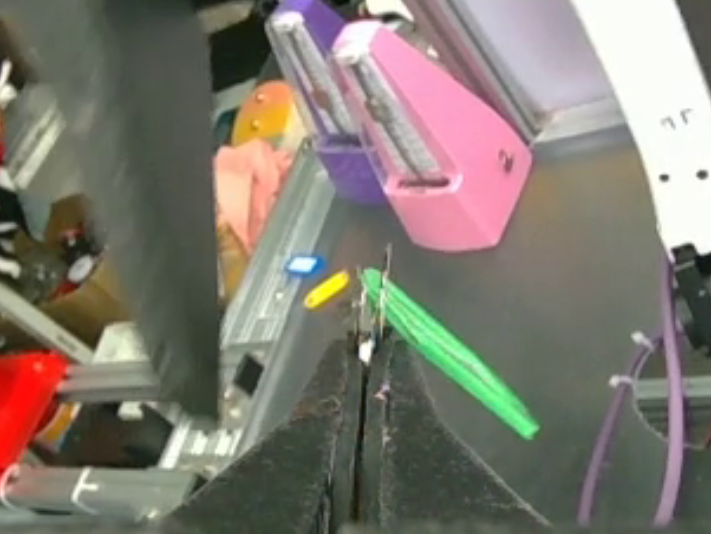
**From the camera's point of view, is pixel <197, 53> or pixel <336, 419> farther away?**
Pixel <197, 53>

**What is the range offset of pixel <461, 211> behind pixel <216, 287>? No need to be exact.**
627 millimeters

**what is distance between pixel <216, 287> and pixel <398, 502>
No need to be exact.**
52 millimeters

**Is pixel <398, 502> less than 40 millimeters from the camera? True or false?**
False

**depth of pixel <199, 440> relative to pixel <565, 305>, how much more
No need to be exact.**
146 millimeters

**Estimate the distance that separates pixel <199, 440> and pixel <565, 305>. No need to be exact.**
350 millimeters

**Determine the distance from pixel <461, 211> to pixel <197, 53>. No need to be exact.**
618 millimeters

